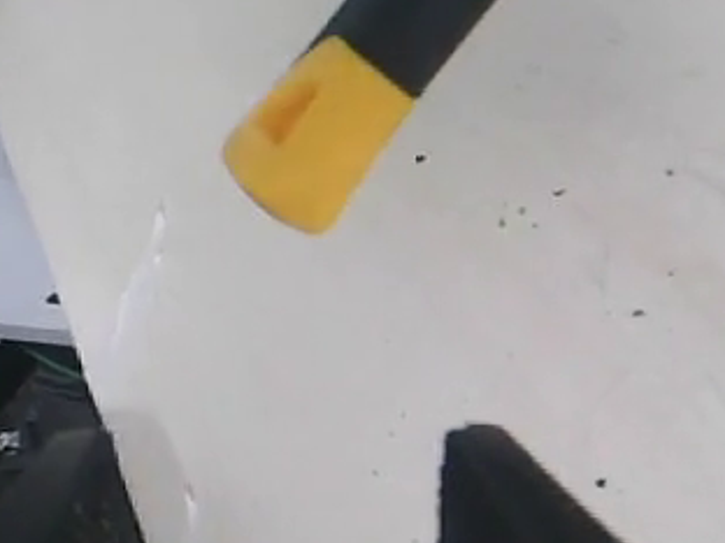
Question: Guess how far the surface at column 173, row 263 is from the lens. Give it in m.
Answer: ~0.431 m

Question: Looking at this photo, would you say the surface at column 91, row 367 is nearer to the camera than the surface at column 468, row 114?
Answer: no

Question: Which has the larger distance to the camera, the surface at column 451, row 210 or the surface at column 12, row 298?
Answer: the surface at column 12, row 298

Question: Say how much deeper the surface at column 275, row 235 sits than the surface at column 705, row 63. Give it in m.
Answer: ~0.119 m

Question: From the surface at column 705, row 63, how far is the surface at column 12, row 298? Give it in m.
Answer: ~1.111 m

